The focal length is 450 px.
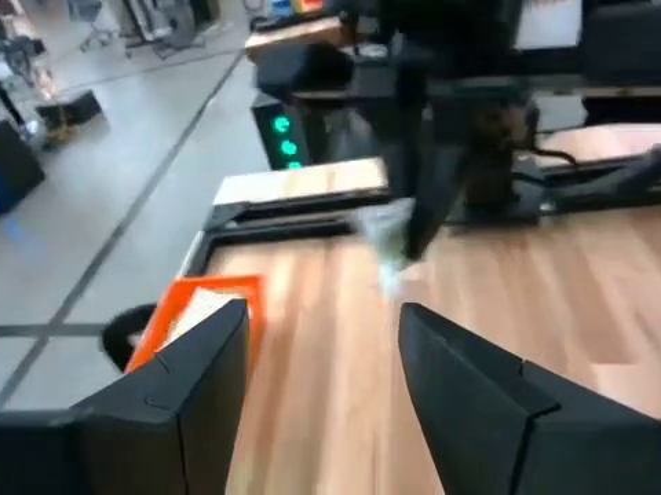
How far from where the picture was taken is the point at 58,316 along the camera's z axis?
1.887 m

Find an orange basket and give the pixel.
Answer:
(200, 315)

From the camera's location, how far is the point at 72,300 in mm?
1961

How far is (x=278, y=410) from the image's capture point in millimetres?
408

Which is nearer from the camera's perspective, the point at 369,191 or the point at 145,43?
the point at 369,191

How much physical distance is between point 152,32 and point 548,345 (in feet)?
18.765

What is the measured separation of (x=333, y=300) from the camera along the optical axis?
0.500 metres

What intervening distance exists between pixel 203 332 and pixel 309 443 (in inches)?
13.06

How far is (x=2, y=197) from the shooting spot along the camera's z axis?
2.769 metres

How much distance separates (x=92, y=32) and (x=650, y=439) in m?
6.881

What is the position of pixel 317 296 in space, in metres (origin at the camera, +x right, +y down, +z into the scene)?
(-0.016, 0.056, 0.508)

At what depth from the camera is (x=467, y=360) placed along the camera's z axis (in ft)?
0.254

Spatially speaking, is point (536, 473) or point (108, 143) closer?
point (536, 473)

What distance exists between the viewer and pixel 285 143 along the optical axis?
1.983 m

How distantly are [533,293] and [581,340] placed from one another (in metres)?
0.064

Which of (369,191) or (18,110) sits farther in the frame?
(18,110)

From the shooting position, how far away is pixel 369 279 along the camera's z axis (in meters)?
0.513

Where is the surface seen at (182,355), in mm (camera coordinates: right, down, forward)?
(-25, 18, 73)
